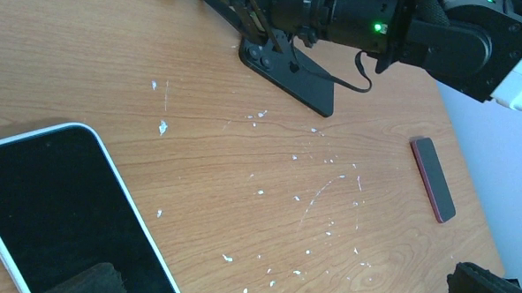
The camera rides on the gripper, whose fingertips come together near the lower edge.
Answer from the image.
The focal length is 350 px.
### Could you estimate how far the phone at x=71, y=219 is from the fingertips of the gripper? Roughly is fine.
17cm

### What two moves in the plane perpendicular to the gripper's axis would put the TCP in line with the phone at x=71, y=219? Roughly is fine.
left 13cm, then down 5cm

